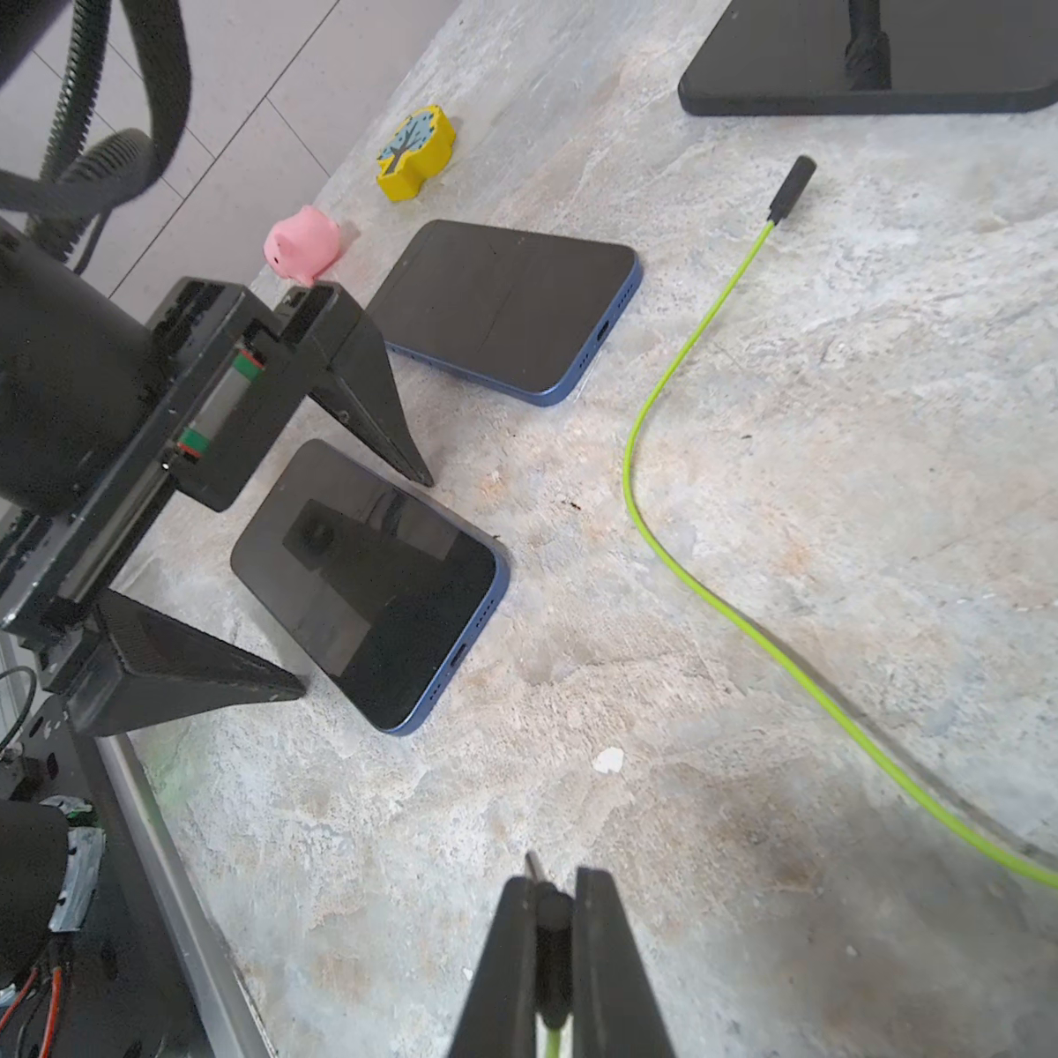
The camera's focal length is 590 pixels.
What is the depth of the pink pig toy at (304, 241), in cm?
34.9
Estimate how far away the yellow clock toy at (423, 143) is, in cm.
34.2
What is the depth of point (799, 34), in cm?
24.1
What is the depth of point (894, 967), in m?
0.123
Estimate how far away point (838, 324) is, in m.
0.190
